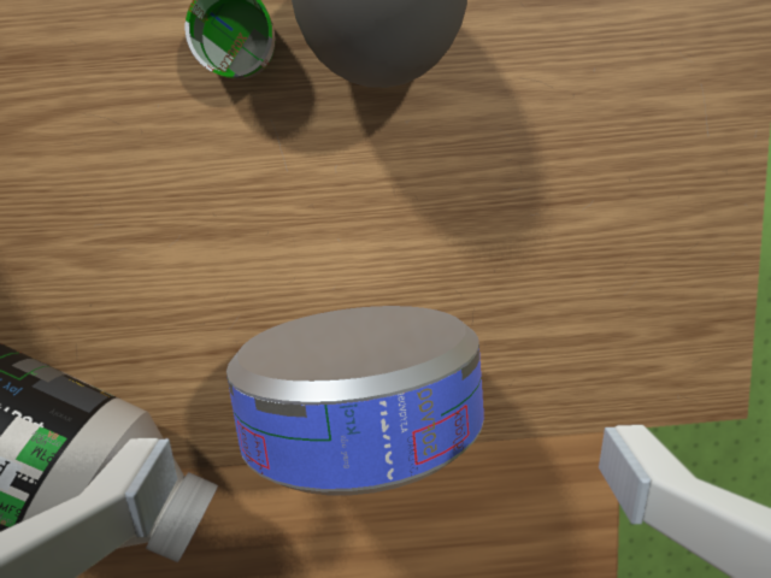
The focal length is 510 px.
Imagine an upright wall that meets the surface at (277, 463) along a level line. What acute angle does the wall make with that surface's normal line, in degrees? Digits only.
31
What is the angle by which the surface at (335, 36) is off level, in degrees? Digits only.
51
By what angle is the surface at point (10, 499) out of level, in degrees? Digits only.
8
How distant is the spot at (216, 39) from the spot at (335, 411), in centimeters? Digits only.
14.5
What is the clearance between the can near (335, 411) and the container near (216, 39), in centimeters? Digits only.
9.2
